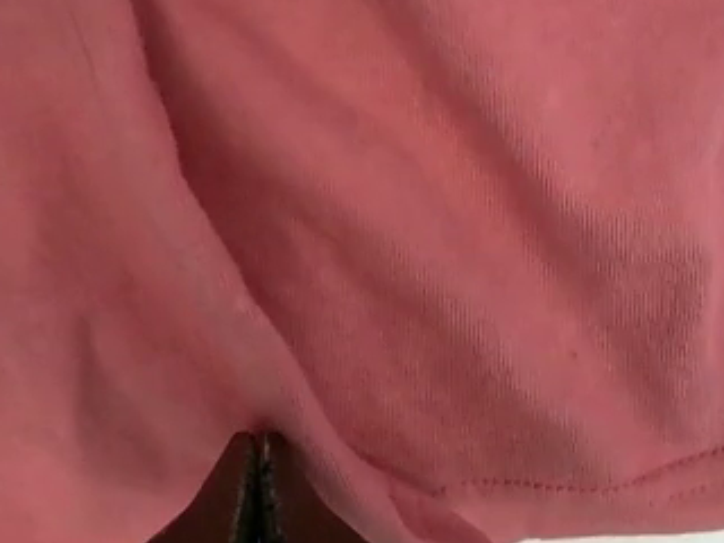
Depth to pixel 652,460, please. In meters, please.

approximately 0.17 m

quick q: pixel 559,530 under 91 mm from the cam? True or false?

false

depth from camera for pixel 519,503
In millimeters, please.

approximately 171 mm

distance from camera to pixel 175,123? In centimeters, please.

approximately 14 cm

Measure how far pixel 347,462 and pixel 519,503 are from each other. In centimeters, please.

approximately 4 cm

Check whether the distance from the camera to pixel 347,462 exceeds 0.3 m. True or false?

false

